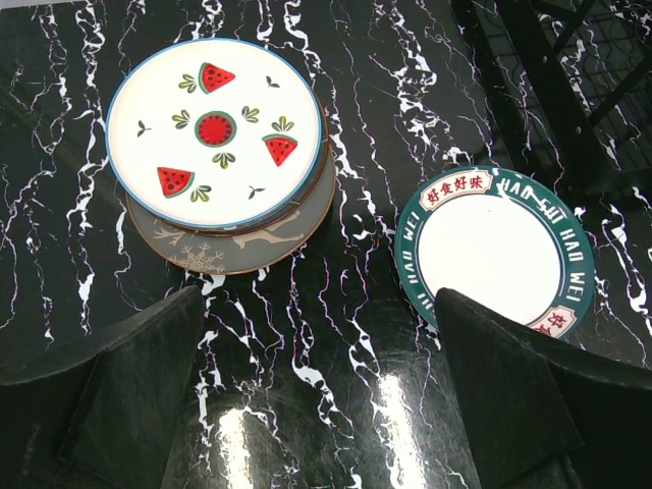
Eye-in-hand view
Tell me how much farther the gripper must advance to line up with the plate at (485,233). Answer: Approx. 202 millimetres
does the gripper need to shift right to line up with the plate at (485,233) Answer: Yes
